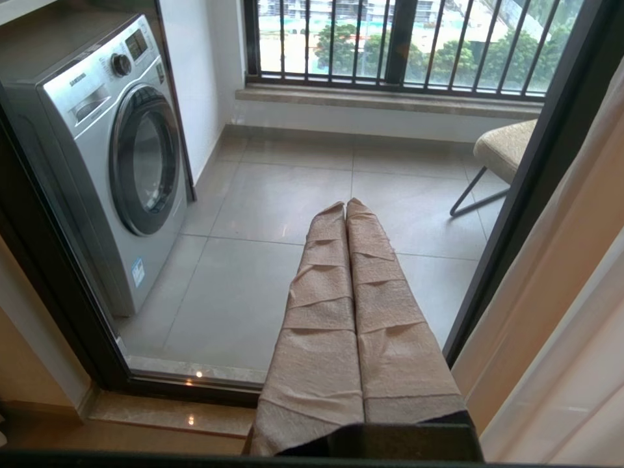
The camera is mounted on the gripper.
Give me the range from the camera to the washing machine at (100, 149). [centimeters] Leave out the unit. 109.5
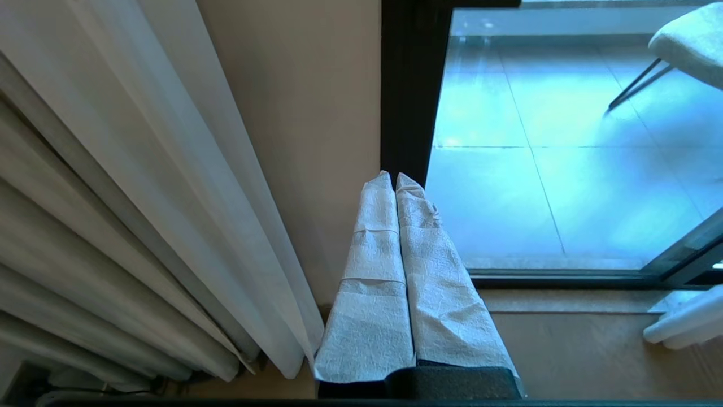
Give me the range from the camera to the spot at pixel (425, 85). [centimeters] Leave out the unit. 63.6
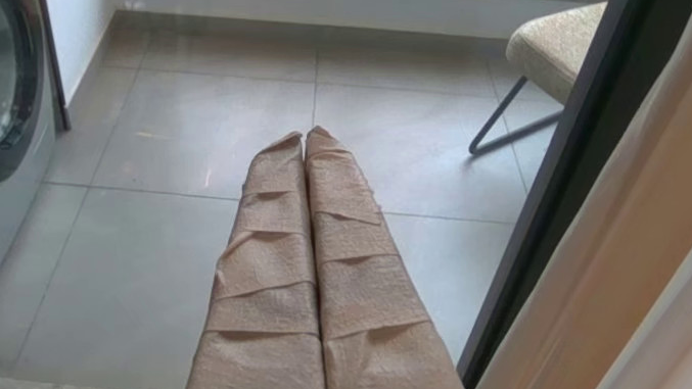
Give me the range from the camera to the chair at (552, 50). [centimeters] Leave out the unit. 165.1
